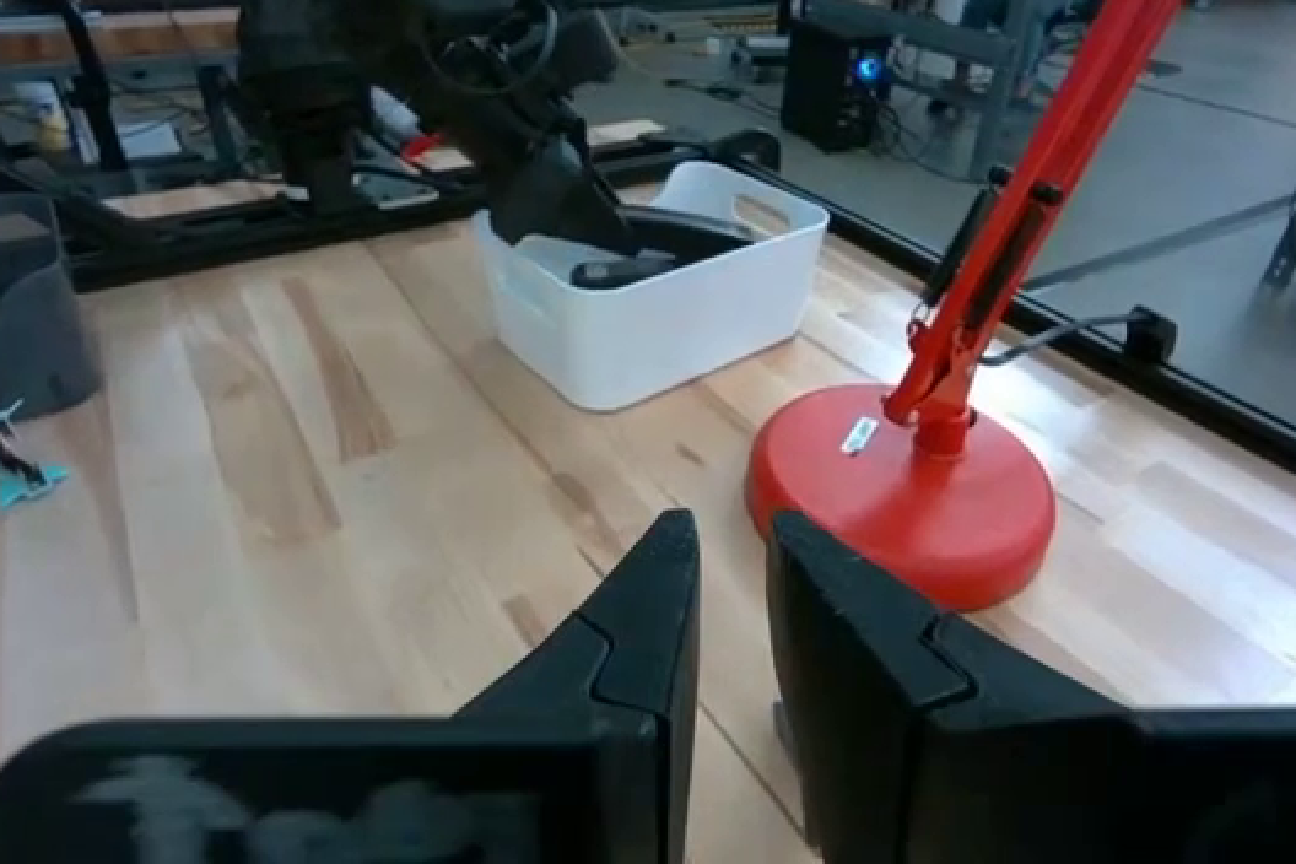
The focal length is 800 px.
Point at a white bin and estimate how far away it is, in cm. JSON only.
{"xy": [629, 339], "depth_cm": 43.7}
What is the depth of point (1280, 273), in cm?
259.5
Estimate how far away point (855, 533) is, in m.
0.35
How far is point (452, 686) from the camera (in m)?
0.31
